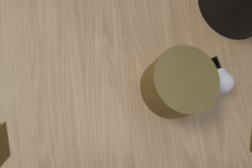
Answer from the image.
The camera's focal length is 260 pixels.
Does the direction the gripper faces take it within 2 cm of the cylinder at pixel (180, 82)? No.
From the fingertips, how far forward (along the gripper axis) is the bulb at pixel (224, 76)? About 4.8 in.
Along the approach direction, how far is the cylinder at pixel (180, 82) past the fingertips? About 3.5 in.
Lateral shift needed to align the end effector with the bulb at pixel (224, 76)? 3.4 in right.
